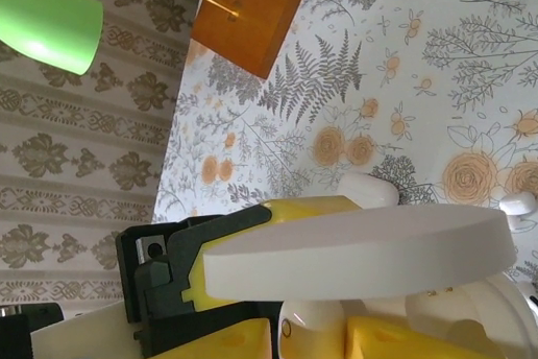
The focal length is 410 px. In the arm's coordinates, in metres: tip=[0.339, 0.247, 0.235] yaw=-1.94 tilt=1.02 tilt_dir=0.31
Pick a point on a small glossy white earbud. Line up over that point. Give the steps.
Small glossy white earbud: at (313, 326)
Spot straight below the gripper: (310, 337)
Offset right in the image ≈ 0.004 m
Offset up in the image ≈ 0.003 m
Image right, in the arm's axes = (cos(yaw), sin(yaw)) = (cos(-1.94), sin(-1.94)) = (-0.361, -0.933)
Image up, in the arm's axes = (-sin(yaw), cos(yaw)) = (0.933, -0.361)
Move = offset right · image right + offset up · image up = 0.004 · (-0.361, -0.933) + 0.003 · (0.933, -0.361) = (0.001, -0.005) m
Goal = tip + move = (0.339, 0.247) + (0.001, -0.005) = (0.340, 0.242) m
Distance to move = √(0.001² + (-0.005)²) = 0.005 m
Lined up already (within 0.02 m)? 0.005 < 0.02, so yes
